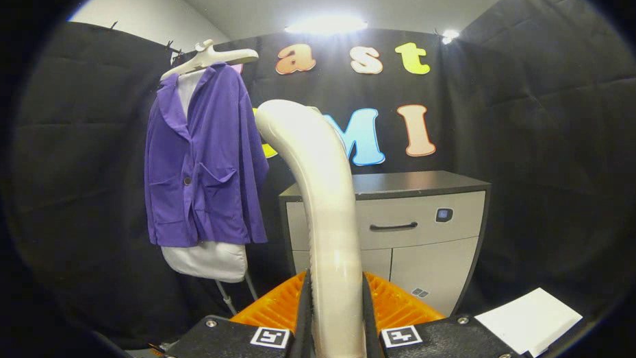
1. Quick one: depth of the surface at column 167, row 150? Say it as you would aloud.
twenty-one inches
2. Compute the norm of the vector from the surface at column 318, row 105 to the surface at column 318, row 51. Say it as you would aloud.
sixteen inches
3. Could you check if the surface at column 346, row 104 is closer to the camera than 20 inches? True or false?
false
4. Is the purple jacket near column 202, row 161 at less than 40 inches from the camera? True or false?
true
